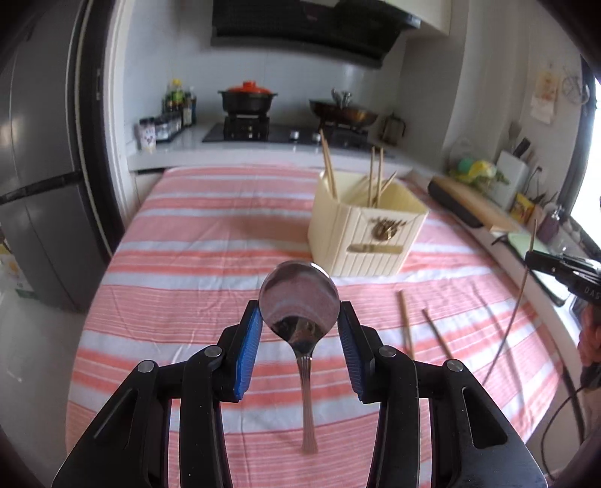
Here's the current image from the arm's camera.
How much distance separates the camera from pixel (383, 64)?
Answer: Approx. 966 millimetres.
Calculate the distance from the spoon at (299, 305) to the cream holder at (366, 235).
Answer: Approx. 217 millimetres.
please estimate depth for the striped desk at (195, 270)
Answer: Approx. 322 millimetres.
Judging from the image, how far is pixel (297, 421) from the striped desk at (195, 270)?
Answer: Approx. 248 millimetres.
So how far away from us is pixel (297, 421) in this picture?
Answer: Approx. 186 millimetres.
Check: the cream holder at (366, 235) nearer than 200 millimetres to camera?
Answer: No.
